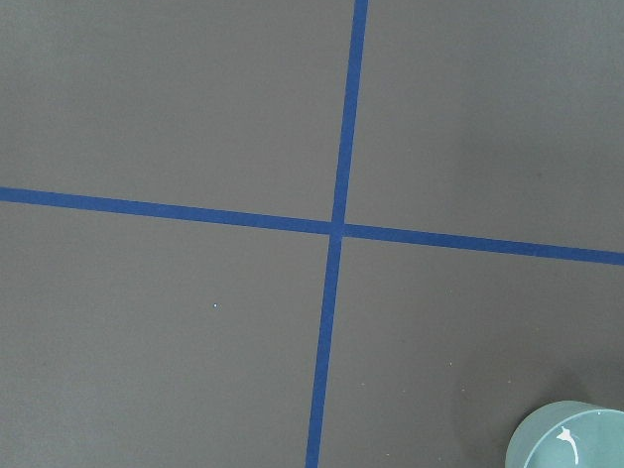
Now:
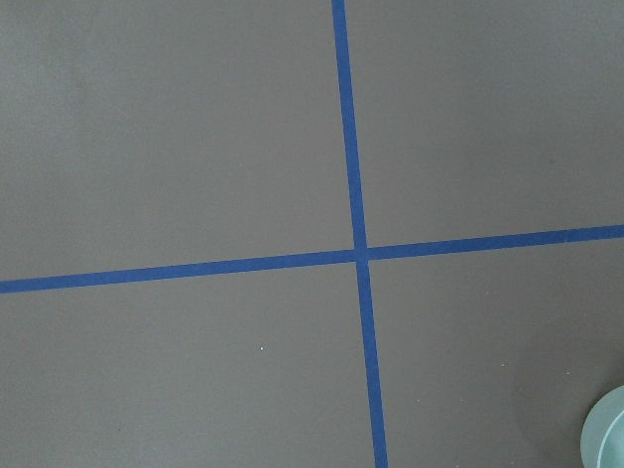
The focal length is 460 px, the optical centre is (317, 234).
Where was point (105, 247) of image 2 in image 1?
[64, 166]
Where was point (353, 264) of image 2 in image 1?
[327, 237]
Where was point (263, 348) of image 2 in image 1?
[216, 305]
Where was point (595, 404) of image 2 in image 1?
[528, 415]
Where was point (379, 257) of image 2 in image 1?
[354, 235]
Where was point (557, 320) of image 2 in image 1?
[510, 329]
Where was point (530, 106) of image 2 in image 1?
[530, 116]
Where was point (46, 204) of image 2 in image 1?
[5, 106]
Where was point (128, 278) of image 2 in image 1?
[84, 204]
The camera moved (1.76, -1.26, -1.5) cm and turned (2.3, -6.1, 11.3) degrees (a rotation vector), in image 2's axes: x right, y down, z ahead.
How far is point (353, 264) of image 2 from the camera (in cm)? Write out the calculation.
Same point in image 1: (327, 237)
Lens distortion: small
With the camera's turn undone = (327, 237) rotated by (-2.3, 6.1, -11.3) degrees = (378, 249)
Shift in x = 378 - 353 = 25 px
Pixels from centre = 378 - 317 = 61 px
Depth = (focal length * move right - pixels from centre * move ahead) / shift = (460 * 1.76 - 61 * (-1.5)) / 25 = (809.6 - (-91.5)) / 25 = 901.1 / 25 = 36.0 cm
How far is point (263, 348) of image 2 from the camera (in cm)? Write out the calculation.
Same point in image 1: (216, 305)
Lens distortion: small
With the camera's turn undone = (216, 305) rotated by (-2.3, 6.1, -11.3) degrees = (283, 336)
Shift in x = 283 - 263 = 20 px
Pixels from centre = 283 - 317 = -34 px
Depth = (focal length * move right - pixels from centre * move ahead) / shift = (460 * 1.76 - (-34) * (-1.5)) / 20 = (809.6 - 51) / 20 = 758.6 / 20 = 37.9 cm
